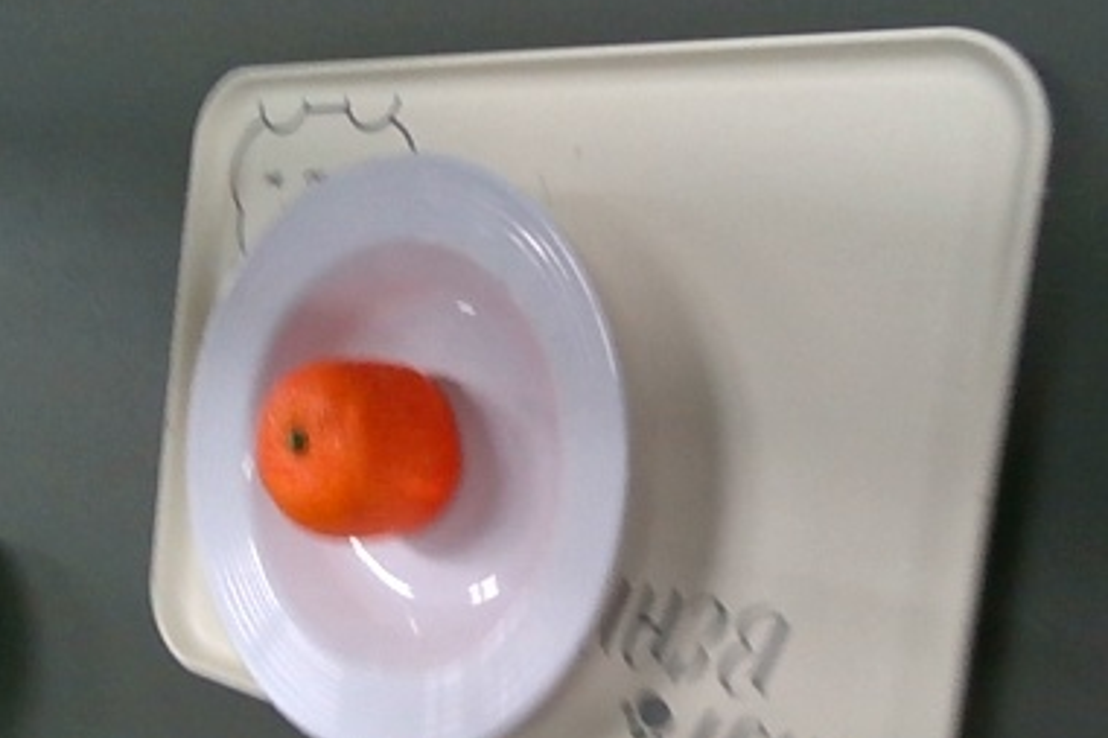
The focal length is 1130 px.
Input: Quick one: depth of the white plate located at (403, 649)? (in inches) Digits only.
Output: 17.0
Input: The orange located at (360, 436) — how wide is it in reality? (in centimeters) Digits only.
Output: 7.1
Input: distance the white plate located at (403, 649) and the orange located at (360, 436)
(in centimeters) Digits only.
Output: 9.1
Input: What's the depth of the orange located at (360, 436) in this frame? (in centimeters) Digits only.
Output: 38.6
